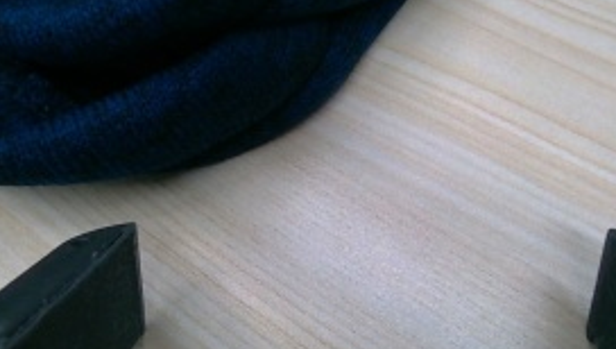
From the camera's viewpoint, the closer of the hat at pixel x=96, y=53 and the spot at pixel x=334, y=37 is the hat at pixel x=96, y=53.
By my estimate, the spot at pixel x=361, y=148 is 13.2 cm from the camera.
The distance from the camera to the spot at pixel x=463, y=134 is 13.3 cm.
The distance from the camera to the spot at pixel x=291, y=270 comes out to 11.9 cm.
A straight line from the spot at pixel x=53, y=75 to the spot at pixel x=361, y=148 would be 8.2 cm long.
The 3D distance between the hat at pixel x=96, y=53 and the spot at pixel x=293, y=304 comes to 7.6 cm.
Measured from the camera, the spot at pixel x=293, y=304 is 11.4 cm away.
